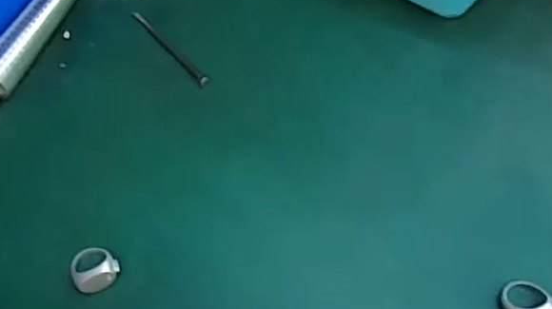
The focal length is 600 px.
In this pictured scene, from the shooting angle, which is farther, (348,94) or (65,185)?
(348,94)

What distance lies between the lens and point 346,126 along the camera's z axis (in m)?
0.330

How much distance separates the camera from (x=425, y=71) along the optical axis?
353 millimetres

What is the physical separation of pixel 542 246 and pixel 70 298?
0.227 meters

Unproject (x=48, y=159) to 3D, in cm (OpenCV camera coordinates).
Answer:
(-12.5, 0.2, 32.0)

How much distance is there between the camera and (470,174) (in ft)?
1.023

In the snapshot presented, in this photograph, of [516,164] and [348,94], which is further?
[348,94]

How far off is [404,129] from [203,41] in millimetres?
132

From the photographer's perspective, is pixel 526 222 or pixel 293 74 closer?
pixel 526 222

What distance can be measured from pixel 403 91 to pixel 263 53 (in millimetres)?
85

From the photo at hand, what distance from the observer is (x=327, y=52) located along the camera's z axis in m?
0.362

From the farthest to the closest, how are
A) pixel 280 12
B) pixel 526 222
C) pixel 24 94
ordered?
pixel 280 12
pixel 24 94
pixel 526 222

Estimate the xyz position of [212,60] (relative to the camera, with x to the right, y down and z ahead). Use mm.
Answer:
(-38, -56, 355)

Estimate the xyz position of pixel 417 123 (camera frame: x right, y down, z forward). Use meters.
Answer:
(0.077, -0.017, 0.332)

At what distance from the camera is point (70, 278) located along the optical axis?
0.913 ft

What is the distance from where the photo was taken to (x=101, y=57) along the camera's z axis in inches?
14.14

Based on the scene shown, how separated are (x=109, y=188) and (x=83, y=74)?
8.3 centimetres

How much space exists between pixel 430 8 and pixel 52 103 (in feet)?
0.759

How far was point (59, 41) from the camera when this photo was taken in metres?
0.362

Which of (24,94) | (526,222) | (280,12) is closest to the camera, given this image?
(526,222)

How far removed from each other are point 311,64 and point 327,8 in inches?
1.91

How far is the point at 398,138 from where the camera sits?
1.071ft

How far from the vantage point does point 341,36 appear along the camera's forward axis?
0.370 m
